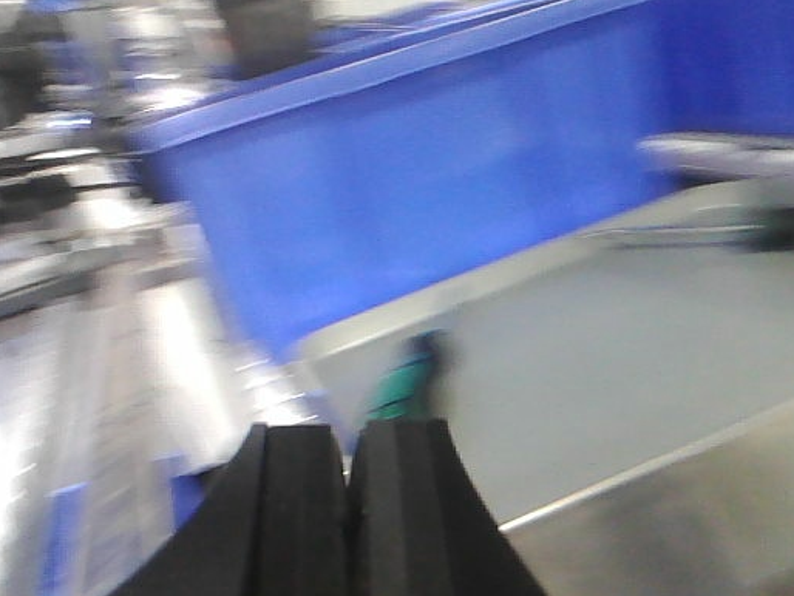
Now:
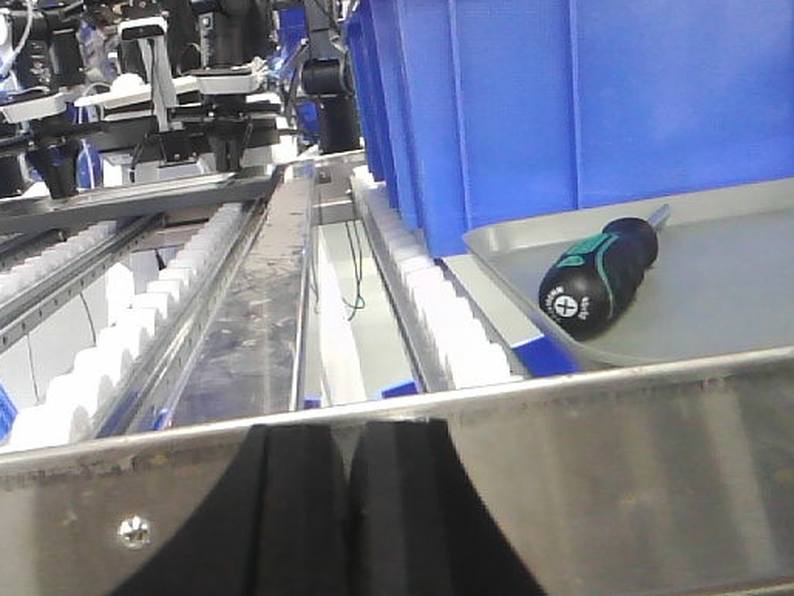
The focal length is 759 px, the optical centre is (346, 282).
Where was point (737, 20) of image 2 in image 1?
[482, 122]
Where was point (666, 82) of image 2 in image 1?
[435, 181]
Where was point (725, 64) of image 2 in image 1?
[479, 158]
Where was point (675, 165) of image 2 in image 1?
[456, 248]
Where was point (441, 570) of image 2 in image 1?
on the gripper
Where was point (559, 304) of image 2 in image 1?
hidden
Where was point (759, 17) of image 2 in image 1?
[499, 116]
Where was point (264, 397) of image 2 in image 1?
out of view
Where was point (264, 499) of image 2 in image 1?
on the gripper
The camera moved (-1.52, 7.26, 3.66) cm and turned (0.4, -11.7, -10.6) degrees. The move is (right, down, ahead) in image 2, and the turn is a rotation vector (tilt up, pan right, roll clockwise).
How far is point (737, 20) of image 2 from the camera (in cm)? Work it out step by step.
Same point in image 1: (482, 122)
Lens distortion: small
Without the rotation = (482, 122) rotated by (-0.4, 11.7, 10.6) degrees = (679, 162)
Parallax in y = 162 - 20 = 142 px
Pixels from centre = 162 - 282 = -120 px
Depth = (focal length * move down - pixels from centre * move ahead) / parallax = (759 * 7.26 - (-120) * 3.66) / 142 = (5510.34 - (-439.2)) / 142 = 5949.54 / 142 = 41.9 cm
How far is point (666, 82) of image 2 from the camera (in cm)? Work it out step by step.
Same point in image 1: (435, 181)
Lens distortion: small
Without the rotation = (435, 181) rotated by (-0.4, 11.7, 10.6) degrees = (615, 215)
Parallax in y = 215 - 82 = 133 px
Pixels from centre = 215 - 282 = -67 px
Depth = (focal length * move down - pixels from centre * move ahead) / parallax = (759 * 7.26 - (-67) * 3.66) / 133 = (5510.34 - (-245.22)) / 133 = 5755.56 / 133 = 43.3 cm
